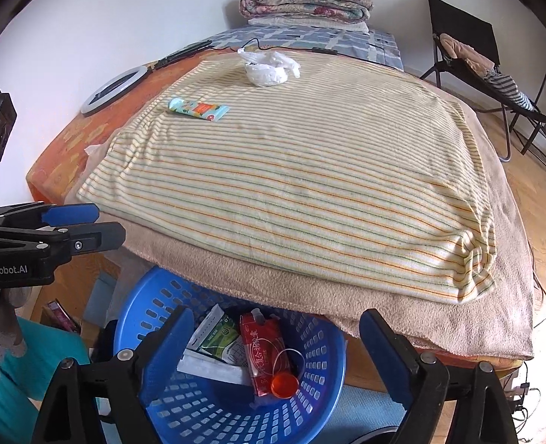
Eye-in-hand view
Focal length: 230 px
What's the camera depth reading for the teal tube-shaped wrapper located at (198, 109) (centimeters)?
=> 30 centimetres.
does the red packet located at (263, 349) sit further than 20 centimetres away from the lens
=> Yes.
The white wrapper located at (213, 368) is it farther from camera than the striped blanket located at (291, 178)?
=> Yes.
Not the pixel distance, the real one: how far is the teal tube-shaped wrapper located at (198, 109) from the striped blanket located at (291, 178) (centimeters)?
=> 19 centimetres.
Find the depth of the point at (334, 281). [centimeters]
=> 17 centimetres.
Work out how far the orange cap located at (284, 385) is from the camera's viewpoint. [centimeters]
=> 32 centimetres.
